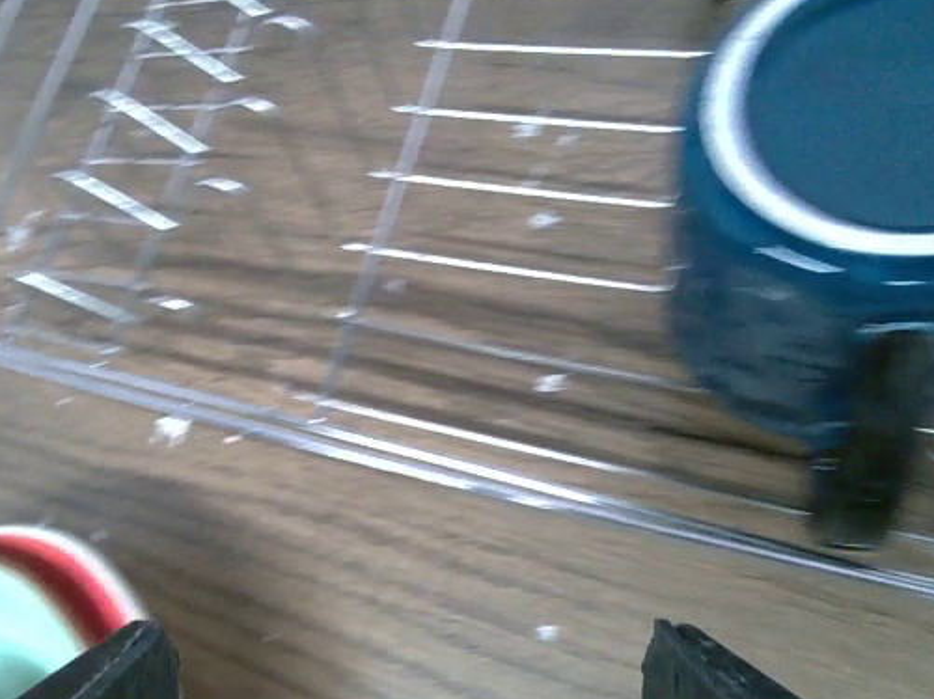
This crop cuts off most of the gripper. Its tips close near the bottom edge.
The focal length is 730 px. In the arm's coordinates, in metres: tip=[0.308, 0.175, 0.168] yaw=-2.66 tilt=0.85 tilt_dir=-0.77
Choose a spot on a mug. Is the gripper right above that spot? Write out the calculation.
Mug: pixel (836, 301)
Going straight down, the gripper lands at: (576, 671)
Gap right in the picture ≈ 0.068 m
Gap up in the picture ≈ 0.066 m
Picture right, in the arm's axes = (cos(yaw), sin(yaw)) = (cos(-2.66), sin(-2.66)) = (-0.886, -0.463)
Picture up, in the arm's axes = (-sin(yaw), cos(yaw)) = (0.463, -0.886)
Move = gap right · picture right + gap up · picture up = 0.068 · (-0.886, -0.463) + 0.066 · (0.463, -0.886) = (-0.030, -0.090) m
New position = tip + move = (0.308, 0.175) + (-0.030, -0.090) = (0.278, 0.085) m
Length of the move = √((-0.030)² + (-0.090)²) = 0.095 m
Lined up (within 0.02 m)? 0.095 ≥ 0.02, so no
